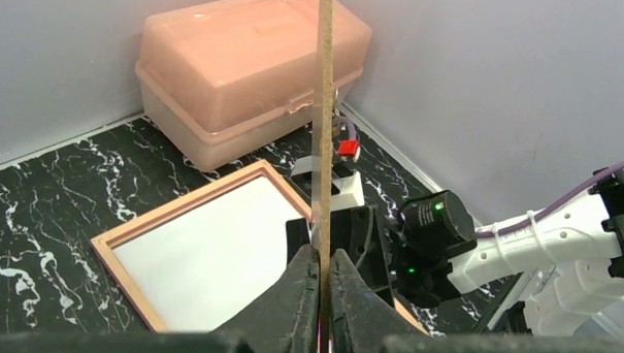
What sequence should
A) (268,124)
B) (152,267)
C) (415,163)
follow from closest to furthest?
(152,267)
(268,124)
(415,163)

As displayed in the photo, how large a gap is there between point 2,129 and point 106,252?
25.4cm

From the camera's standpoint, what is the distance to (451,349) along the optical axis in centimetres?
3.1

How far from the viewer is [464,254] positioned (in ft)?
1.601

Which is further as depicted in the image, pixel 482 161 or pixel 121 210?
pixel 482 161

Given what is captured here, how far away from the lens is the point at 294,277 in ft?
0.356

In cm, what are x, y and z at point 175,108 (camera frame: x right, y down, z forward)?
(-22.2, -11.0, 74.5)

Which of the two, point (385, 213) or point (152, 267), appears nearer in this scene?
point (152, 267)

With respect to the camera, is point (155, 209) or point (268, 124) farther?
point (268, 124)

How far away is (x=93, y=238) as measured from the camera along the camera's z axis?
2.232ft

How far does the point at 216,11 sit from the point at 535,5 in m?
0.546

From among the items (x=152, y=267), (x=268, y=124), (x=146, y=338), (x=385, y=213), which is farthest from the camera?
(x=385, y=213)

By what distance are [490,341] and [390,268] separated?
474 millimetres

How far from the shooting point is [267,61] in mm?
739

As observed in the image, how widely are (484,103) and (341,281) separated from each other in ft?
2.834

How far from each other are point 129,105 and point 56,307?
0.389m

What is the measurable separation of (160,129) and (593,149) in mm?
790

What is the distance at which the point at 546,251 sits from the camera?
0.457 m

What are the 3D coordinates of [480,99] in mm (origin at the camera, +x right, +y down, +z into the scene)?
(337, -153, 885)

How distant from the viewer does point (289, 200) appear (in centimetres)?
82.9

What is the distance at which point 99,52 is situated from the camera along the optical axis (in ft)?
2.392

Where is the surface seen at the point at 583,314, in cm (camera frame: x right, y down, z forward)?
(35.5, 18.0, 55.6)

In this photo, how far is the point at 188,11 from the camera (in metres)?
0.755
